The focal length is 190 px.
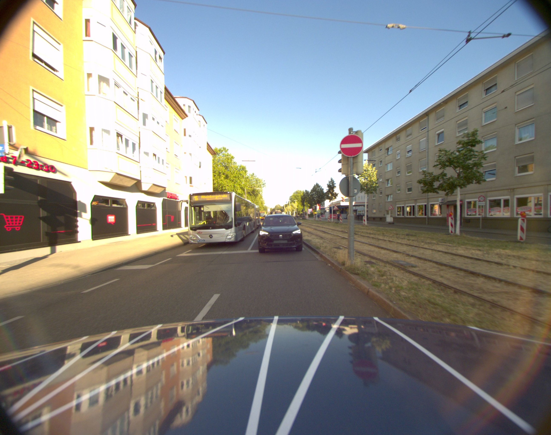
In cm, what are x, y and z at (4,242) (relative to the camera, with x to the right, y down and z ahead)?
(-969, 80, 690)

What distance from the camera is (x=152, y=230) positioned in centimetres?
1626

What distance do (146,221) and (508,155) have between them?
3103 centimetres

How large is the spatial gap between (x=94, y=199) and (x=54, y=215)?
2.29m

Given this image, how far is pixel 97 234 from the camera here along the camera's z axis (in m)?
10.8

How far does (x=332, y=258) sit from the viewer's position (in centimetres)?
705

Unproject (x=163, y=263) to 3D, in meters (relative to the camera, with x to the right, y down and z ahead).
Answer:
(-4.47, 1.72, 7.61)

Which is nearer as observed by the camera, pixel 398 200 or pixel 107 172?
pixel 107 172

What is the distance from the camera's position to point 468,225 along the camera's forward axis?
66.7ft

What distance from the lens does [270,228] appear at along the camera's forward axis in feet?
27.7

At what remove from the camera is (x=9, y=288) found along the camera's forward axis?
4.90m

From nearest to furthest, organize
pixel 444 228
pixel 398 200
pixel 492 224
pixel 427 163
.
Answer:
pixel 492 224 < pixel 444 228 < pixel 427 163 < pixel 398 200

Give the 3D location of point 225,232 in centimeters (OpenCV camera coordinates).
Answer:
(-258, 64, 978)

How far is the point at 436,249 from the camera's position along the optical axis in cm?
876

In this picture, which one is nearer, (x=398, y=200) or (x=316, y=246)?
(x=316, y=246)

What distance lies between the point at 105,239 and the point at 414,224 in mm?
33391

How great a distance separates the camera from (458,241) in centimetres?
1048

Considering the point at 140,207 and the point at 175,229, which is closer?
the point at 140,207

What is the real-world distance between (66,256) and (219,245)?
21.7 feet

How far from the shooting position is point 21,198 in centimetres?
738

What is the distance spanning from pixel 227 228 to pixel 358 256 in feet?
20.1

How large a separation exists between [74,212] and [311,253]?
11601 mm

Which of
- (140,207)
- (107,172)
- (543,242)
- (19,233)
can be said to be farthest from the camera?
(140,207)
